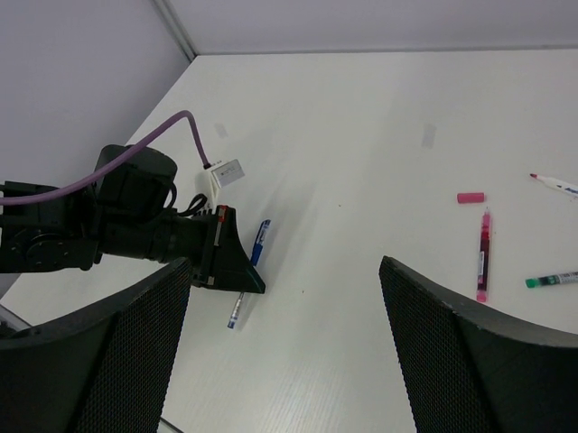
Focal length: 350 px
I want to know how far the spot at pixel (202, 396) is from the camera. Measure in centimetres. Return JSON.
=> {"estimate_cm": 42.5}
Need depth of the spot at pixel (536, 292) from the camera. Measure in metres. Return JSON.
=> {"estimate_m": 0.374}
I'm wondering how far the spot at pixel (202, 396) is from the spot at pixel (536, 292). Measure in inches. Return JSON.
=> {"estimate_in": 15.6}
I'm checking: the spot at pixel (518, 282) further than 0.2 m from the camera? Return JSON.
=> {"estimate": true}
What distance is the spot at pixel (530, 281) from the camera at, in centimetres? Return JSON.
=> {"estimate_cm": 37.7}
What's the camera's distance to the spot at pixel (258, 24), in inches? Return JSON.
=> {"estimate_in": 30.9}
